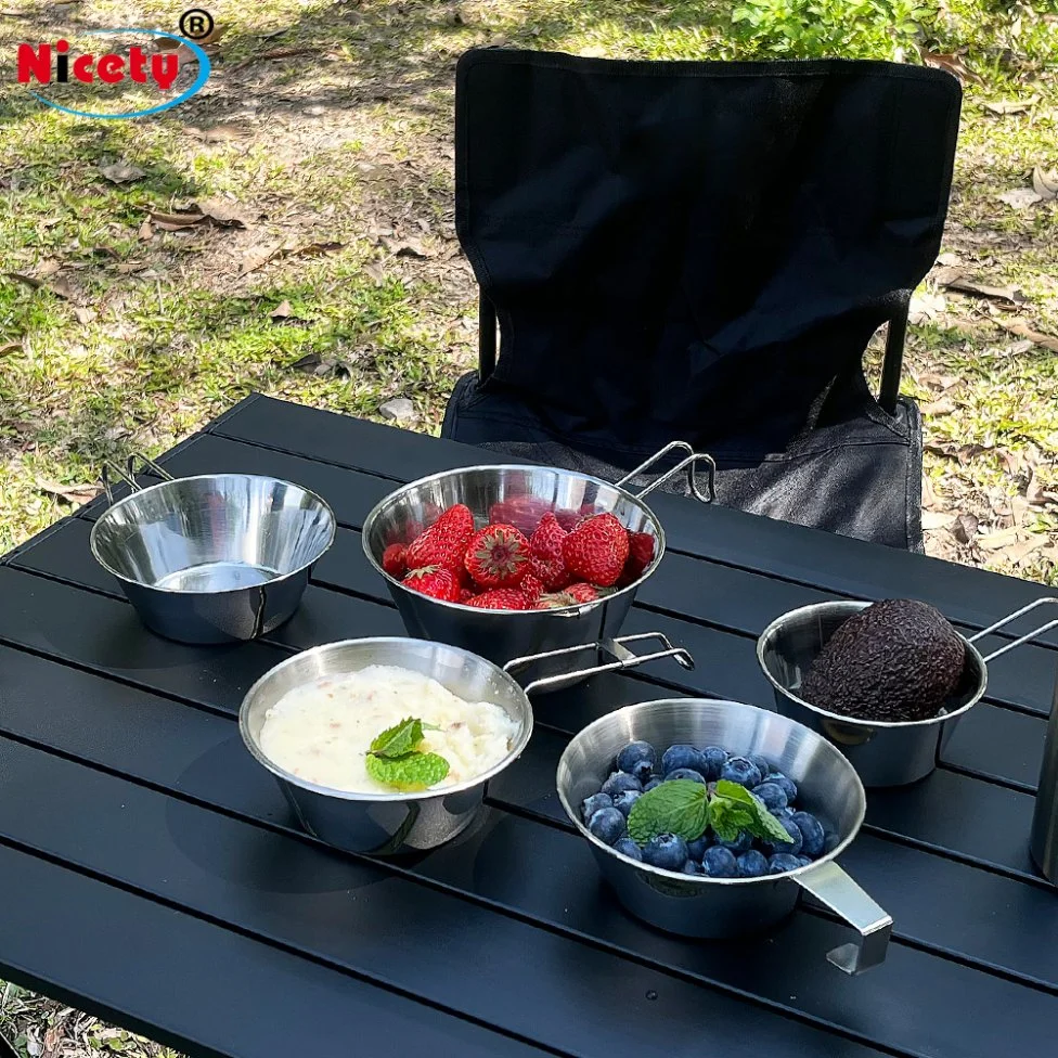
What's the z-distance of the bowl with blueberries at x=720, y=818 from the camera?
Approximately 84.3cm
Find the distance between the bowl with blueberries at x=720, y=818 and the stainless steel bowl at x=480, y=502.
Approximately 29.4cm
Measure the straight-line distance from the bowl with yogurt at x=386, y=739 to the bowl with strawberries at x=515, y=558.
Approximately 13.7cm
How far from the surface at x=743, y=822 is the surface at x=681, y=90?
Approximately 66.4cm
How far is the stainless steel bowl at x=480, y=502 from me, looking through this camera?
Approximately 109.0cm
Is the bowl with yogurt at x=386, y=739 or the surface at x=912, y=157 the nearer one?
The bowl with yogurt at x=386, y=739
